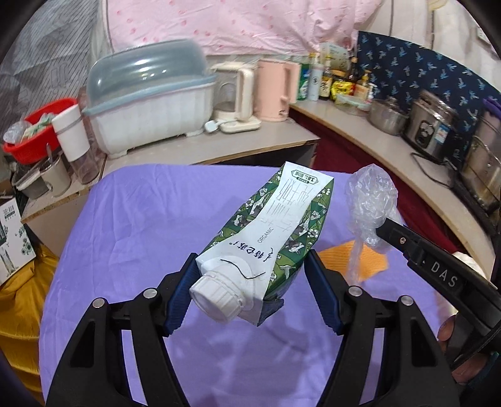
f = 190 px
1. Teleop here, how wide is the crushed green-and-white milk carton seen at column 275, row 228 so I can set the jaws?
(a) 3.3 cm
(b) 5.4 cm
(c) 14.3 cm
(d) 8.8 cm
b
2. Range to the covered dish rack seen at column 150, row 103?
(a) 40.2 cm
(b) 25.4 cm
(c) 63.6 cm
a
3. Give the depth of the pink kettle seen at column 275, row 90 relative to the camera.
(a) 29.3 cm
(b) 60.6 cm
b
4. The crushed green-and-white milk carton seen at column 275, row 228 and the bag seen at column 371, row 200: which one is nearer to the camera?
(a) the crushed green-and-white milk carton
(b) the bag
a
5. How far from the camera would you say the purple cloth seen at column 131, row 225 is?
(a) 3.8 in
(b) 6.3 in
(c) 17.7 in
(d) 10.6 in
d
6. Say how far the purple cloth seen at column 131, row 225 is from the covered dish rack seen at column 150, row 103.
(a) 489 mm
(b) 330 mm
b
